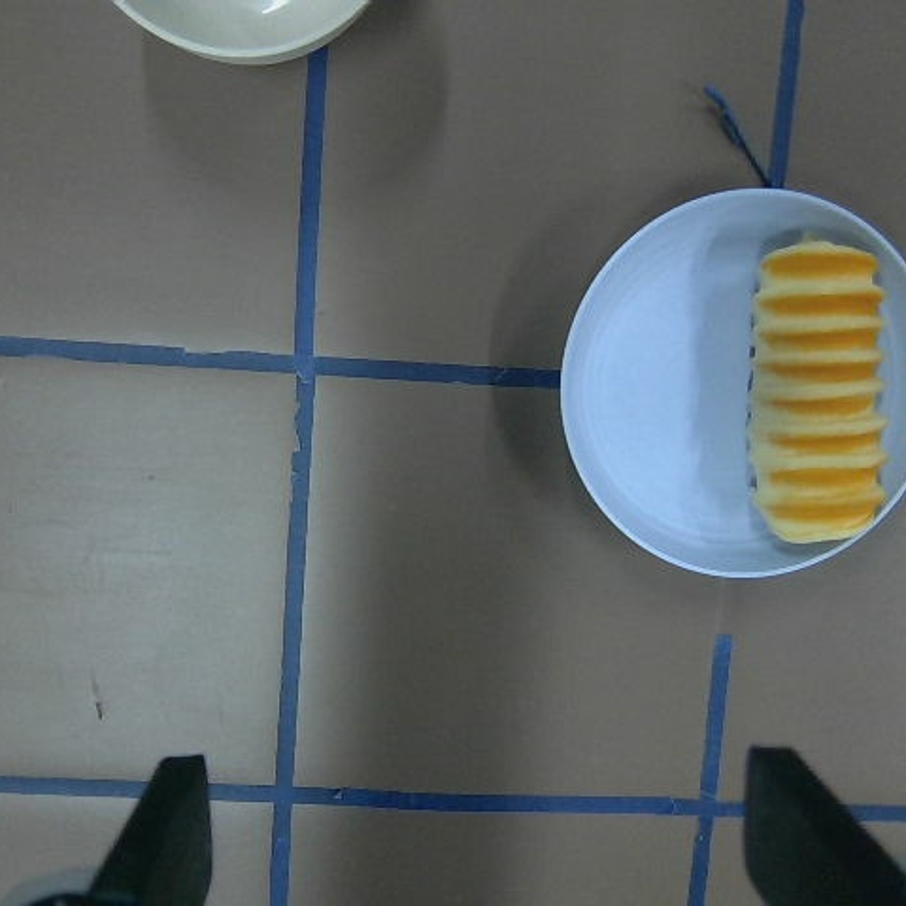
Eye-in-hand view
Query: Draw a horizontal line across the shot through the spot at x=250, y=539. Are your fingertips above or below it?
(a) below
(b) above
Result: a
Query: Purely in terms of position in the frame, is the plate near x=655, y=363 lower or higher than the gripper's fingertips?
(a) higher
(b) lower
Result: a
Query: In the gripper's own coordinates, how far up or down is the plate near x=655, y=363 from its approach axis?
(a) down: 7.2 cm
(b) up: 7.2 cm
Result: b
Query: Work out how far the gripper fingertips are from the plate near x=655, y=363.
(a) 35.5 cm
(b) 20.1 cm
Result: a
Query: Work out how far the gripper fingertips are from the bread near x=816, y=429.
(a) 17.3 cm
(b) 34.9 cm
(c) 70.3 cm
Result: b
